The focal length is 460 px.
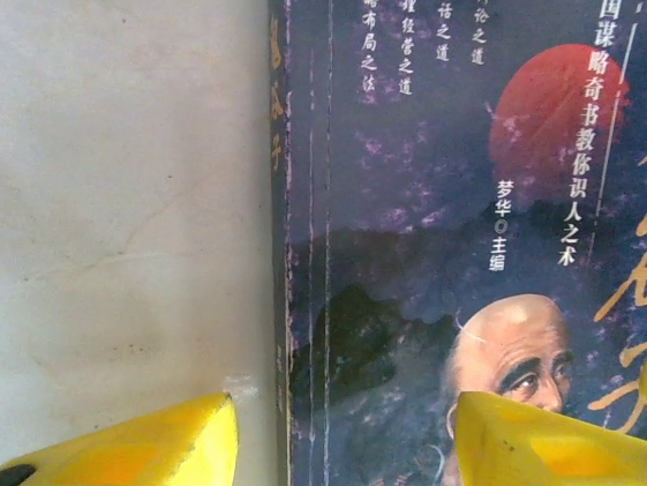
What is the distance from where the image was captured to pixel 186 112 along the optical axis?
8.7 centimetres

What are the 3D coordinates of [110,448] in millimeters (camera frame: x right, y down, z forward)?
(-34, 32, 72)

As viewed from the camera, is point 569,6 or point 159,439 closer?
point 159,439

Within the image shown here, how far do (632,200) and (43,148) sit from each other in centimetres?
13.2

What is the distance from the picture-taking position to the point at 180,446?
0.230 feet

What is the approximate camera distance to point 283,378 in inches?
3.74

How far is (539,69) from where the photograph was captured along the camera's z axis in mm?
95

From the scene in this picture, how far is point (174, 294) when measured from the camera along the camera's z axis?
0.09m

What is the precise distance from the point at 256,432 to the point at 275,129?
0.225ft

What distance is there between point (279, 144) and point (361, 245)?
25mm

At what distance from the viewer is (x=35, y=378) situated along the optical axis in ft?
0.28

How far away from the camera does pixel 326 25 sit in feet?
0.26

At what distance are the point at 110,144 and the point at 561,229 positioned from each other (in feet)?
0.33

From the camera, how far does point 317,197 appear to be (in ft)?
0.28

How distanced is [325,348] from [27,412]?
5.8 cm

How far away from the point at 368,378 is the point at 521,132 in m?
0.06

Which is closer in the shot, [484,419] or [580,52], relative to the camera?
[484,419]

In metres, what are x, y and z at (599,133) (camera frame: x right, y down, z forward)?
(0.065, -0.026, 0.104)

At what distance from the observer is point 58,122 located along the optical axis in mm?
79

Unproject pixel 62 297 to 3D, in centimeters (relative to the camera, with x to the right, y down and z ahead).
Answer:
(-4.8, 1.0, 8.5)
